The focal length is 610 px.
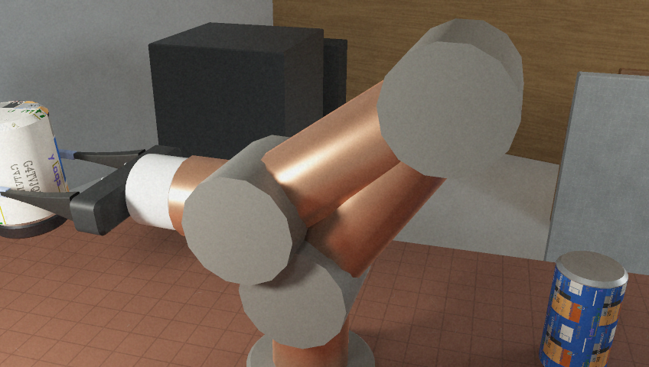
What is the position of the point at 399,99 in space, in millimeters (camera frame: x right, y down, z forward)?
(51, -58, 416)

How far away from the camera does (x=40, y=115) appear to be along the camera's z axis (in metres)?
0.593

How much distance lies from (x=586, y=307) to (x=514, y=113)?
0.276 m

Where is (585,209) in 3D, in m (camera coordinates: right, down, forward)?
(0.757, 0.077, 1.766)

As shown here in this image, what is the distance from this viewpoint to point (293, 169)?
0.474 m

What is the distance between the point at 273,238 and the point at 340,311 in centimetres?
8.6

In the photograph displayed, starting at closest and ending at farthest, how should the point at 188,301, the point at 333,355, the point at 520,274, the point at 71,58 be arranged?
the point at 333,355
the point at 188,301
the point at 520,274
the point at 71,58

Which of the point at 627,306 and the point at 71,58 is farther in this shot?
the point at 71,58

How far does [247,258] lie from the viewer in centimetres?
49.0

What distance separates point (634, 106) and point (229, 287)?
1317 mm

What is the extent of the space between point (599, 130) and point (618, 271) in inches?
47.43

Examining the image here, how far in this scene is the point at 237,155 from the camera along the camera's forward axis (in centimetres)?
52.9

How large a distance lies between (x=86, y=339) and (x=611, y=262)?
0.560 meters

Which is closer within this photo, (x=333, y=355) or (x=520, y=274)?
(x=333, y=355)

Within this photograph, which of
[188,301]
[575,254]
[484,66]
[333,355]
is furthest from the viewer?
[188,301]

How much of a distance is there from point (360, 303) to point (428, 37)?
1.310 feet

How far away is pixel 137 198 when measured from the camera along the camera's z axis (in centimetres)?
53.4

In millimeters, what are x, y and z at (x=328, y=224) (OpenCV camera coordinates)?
(3, 33, 493)

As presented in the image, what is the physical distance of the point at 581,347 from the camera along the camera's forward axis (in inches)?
23.48

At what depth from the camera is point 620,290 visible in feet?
1.882

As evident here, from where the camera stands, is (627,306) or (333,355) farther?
(627,306)

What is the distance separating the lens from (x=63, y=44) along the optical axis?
2592mm

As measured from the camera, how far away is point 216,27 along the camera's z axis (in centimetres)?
222.5
